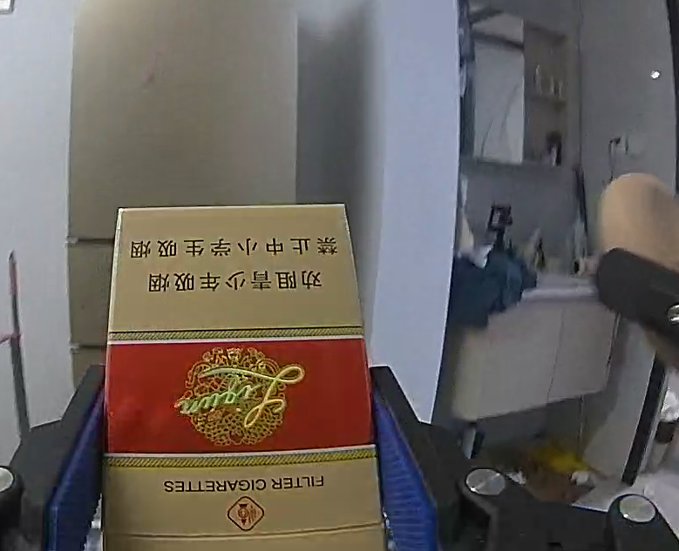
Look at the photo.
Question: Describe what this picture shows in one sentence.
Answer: A gripper holds an upside-down cigarette pack in front of the camera, with a tall beige appliance or cabinet and a cluttered washbasin area in the background.

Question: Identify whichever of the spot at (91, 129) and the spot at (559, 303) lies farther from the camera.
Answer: The spot at (559, 303)

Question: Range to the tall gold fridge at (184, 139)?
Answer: About 112 cm

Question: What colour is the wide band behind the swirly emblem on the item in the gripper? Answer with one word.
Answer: Red

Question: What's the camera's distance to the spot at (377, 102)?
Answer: About 140 cm

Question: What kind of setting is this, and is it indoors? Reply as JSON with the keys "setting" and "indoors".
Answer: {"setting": "home", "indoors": true}

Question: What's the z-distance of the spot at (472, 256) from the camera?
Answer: About 160 cm

